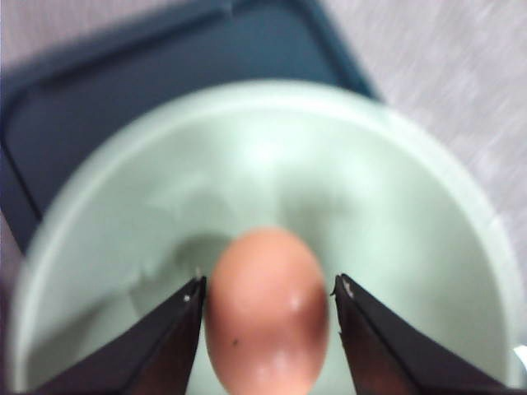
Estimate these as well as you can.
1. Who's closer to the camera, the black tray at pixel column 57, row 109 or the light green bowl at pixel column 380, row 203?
the light green bowl
